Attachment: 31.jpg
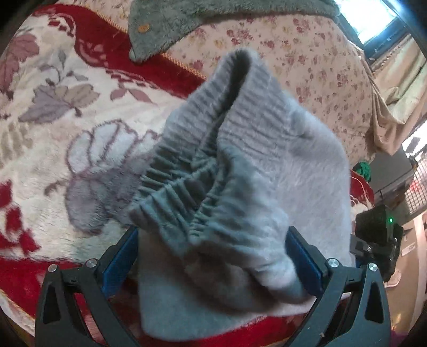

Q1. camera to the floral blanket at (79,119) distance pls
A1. Approximately 135 mm.

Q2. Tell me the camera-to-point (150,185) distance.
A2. Estimated at 89 mm.

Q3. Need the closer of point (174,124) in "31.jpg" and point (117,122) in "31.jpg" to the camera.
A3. Point (174,124) in "31.jpg" is nearer.

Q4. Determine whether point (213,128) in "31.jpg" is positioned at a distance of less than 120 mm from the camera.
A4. yep

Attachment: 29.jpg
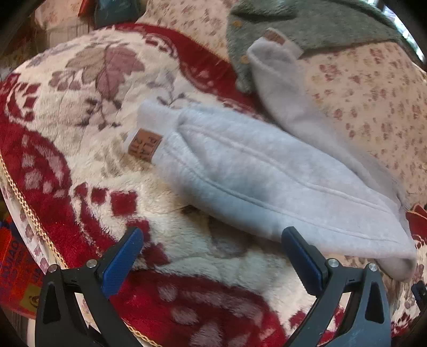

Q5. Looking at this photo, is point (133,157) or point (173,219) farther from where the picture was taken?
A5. That's point (133,157).

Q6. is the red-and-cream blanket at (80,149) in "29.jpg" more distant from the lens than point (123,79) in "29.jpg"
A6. nope

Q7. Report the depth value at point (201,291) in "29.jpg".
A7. Approximately 113 mm.

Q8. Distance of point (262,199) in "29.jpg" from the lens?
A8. That's 130 mm.

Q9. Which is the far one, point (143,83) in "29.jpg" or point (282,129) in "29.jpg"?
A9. Farther: point (282,129) in "29.jpg"

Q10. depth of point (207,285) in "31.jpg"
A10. I'd say 78 mm.

